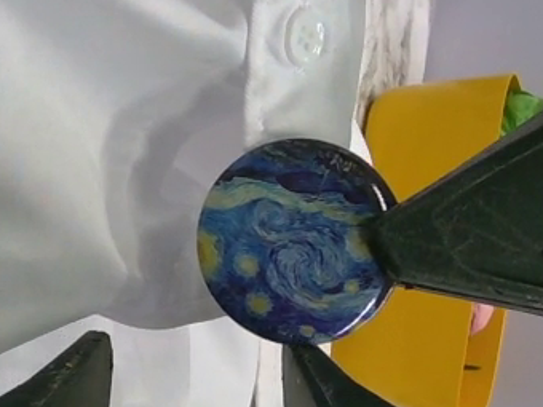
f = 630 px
(1) Tell me which way, left or right, the TCP should go for the shirt button at pixel (305, 26).
Solution: Right.
(2) Would the hand remain short of the shirt button at pixel (305, 26) following a 1.7 centimetres forward move along its axis? (Y/N)
Solution: Y.
